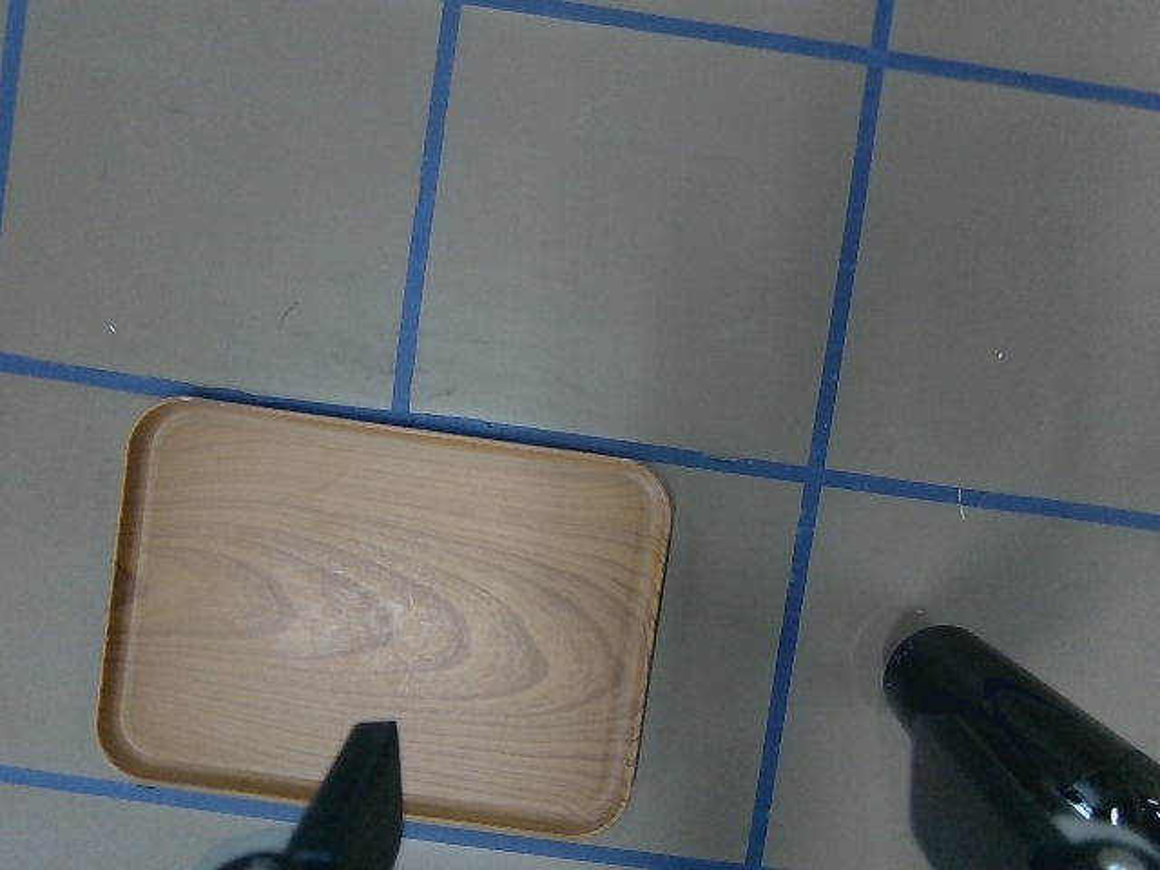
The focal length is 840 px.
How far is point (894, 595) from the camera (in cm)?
49.2
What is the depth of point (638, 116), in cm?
47.7
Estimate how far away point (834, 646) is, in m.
0.49
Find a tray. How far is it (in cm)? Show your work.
Position in the image: (323, 575)
Endpoints: (112, 581), (649, 656)
Size in the image = √((649 - 112)² + (656 - 581)²) = 542 px
Real size ≈ 31.2 cm
Depth = focal length × real size / size in the image = 840 × 31.2 / 542 = 48.4 cm
